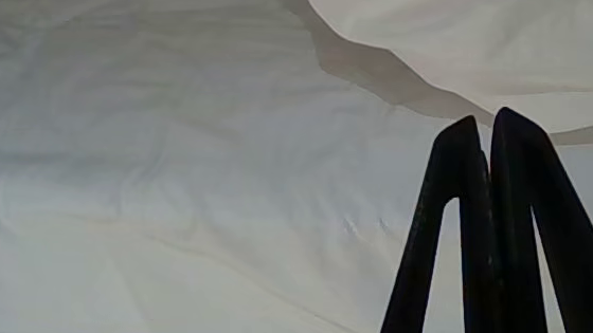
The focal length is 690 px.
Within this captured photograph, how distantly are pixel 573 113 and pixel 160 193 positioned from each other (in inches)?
10.91

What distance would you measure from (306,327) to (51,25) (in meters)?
0.323

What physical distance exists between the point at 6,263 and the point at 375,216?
0.983 ft

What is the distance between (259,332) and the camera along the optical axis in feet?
1.764

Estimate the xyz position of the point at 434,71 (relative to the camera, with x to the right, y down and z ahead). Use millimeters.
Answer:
(84, -57, 409)

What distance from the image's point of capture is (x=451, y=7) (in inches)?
14.39

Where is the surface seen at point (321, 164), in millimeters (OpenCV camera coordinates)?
(19, -1, 469)

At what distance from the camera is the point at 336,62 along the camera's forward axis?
1.691 feet

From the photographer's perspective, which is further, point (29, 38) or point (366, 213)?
point (29, 38)

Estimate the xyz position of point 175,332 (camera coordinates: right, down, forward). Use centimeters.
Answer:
(-9.2, 13.2, 57.3)

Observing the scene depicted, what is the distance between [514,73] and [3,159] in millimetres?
362

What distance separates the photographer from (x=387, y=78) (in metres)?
0.495

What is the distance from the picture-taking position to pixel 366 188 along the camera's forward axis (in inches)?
17.97

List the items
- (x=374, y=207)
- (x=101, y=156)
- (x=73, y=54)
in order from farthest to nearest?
(x=73, y=54) → (x=101, y=156) → (x=374, y=207)

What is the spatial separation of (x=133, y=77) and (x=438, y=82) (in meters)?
0.238

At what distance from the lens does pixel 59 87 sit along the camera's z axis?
0.552m

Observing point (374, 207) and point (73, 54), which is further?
point (73, 54)

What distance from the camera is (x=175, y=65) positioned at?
541 mm

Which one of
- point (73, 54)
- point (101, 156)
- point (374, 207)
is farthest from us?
point (73, 54)

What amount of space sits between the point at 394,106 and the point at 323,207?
87 millimetres

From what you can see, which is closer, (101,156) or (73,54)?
(101,156)

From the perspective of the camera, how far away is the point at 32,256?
56.1 cm

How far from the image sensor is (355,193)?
45.8 centimetres
